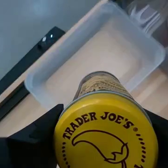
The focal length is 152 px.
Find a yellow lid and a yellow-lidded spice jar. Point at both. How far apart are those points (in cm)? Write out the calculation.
Yellow lid: at (64, 135), depth: about 6.8 cm
Yellow-lidded spice jar: at (103, 119), depth: about 6.4 cm
Difference in the image plane: about 1.9 cm
Depth difference = 6.8 - 6.4 = 0.4 cm
Straight-line distance = sqrt(difference in the image plane^2 + depth difference^2) = sqrt(1.9^2 + 0.4^2) = 1.9 cm
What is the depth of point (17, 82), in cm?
28.1
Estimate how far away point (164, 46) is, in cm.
28.0
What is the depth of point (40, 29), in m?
1.22
